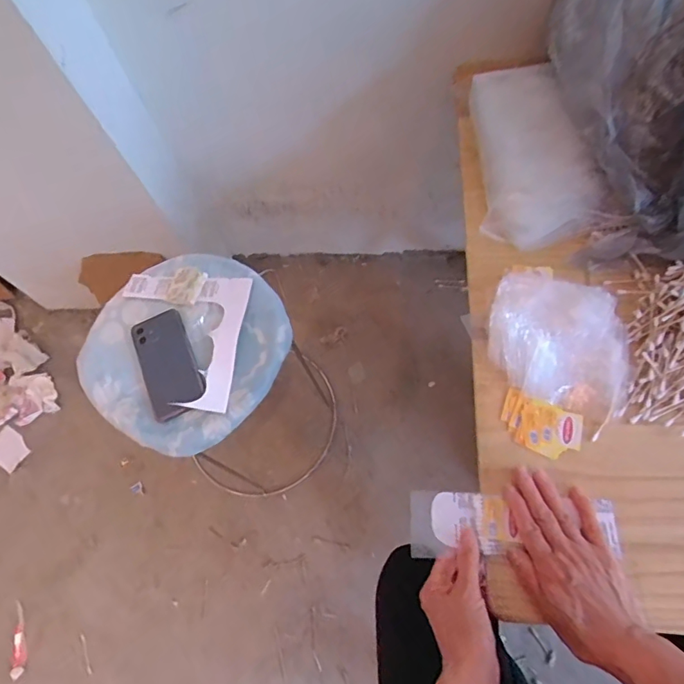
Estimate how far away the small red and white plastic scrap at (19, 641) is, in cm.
96.9
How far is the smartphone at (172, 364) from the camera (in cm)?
70.0
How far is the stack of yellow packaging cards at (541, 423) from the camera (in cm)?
52.2
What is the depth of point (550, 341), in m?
0.529
